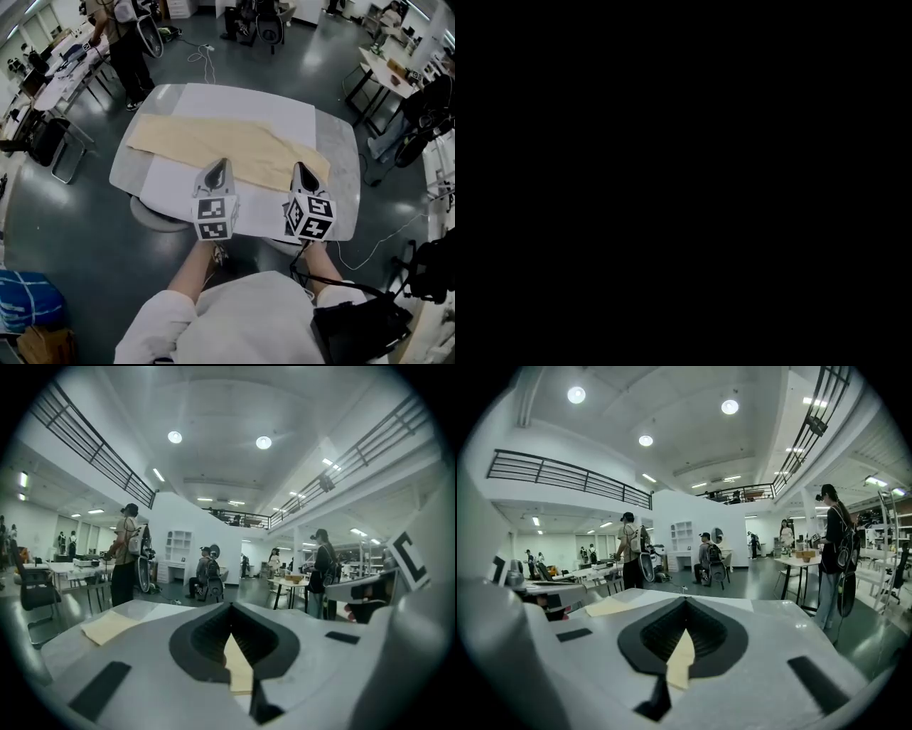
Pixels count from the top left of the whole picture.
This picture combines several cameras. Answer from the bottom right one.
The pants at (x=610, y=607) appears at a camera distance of 0.493 metres.
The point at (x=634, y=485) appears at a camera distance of 4.361 metres.
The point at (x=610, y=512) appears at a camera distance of 3.325 metres.
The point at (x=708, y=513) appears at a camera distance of 3.872 metres.
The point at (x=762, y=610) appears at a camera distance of 0.406 metres.
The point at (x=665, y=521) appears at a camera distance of 4.571 metres.
